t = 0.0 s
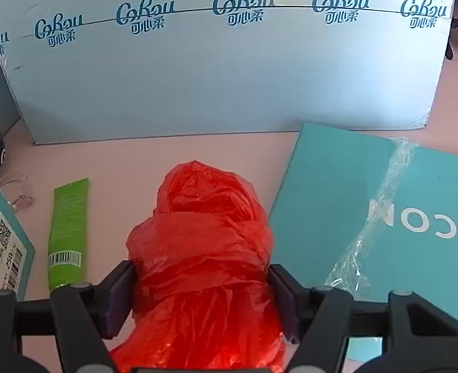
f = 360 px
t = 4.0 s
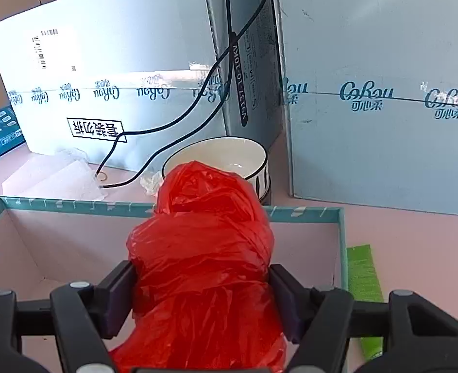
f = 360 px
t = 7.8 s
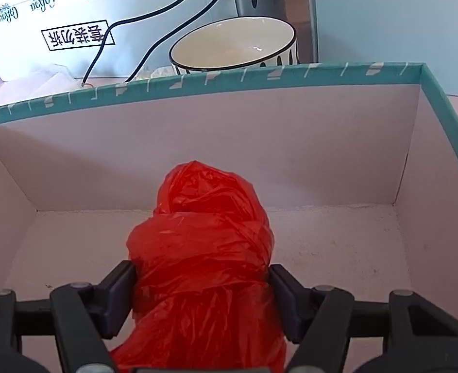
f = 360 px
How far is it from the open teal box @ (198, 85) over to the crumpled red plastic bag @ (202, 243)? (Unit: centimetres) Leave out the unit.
10.4
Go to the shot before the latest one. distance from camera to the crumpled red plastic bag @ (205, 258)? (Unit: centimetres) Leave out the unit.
11.5
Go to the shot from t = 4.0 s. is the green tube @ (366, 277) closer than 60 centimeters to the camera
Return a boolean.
true
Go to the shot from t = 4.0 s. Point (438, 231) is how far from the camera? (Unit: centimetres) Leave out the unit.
35.2
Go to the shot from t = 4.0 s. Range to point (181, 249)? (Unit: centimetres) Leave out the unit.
11.8
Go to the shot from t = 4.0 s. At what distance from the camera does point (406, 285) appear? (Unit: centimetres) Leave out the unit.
30.5
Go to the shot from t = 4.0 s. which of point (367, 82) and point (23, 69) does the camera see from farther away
point (23, 69)
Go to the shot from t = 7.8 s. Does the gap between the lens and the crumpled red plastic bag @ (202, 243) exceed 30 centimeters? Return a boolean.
false
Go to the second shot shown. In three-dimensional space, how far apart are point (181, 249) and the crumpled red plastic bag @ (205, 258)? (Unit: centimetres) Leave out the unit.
0.9
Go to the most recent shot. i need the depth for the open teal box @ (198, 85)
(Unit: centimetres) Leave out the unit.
19.2
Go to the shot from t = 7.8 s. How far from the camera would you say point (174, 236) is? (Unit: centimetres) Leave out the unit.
12.1
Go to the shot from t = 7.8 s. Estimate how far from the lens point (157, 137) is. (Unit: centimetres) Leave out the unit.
22.2
